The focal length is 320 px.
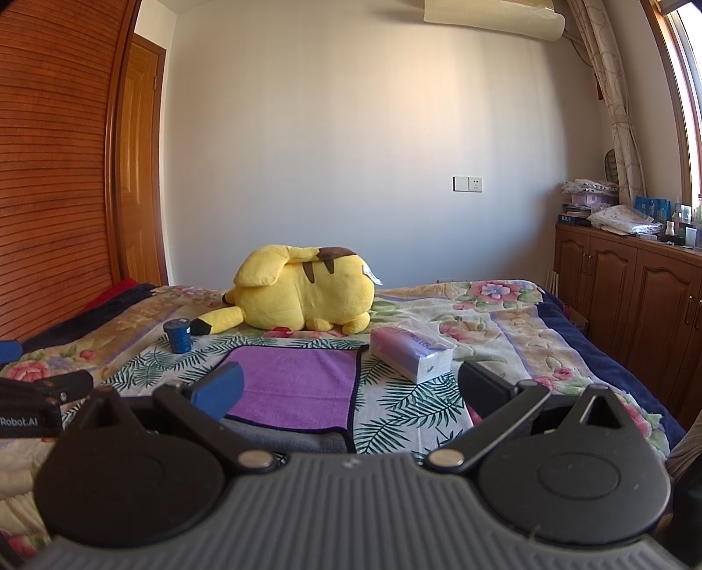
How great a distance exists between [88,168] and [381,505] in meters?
1.17

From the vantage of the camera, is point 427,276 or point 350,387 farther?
point 427,276

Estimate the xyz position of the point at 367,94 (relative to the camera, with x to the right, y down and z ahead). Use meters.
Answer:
(0.086, -1.068, 1.570)

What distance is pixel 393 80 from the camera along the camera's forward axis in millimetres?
1533

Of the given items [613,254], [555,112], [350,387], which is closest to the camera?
[350,387]

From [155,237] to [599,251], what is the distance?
2464 mm

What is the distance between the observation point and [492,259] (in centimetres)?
172.2

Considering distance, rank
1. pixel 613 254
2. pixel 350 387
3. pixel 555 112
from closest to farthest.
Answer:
pixel 350 387
pixel 613 254
pixel 555 112

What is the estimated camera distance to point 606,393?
0.07m

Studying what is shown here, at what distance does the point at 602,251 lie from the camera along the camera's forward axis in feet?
3.83

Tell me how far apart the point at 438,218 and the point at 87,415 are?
177.9 cm

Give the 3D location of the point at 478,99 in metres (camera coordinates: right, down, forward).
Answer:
(0.705, -1.059, 1.506)

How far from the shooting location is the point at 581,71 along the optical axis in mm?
1326

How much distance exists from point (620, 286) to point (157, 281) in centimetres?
249.9

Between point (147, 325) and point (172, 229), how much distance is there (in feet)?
4.40

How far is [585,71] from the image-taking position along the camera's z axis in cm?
131.9

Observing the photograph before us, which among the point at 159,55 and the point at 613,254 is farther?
the point at 159,55

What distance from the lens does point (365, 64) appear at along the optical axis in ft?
4.99

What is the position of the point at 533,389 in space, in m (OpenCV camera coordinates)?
(0.052, 0.029, 0.080)

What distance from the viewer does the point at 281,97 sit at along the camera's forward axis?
1.61 meters

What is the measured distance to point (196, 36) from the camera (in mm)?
1506

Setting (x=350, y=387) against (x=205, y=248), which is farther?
(x=205, y=248)

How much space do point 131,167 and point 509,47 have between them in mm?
2339
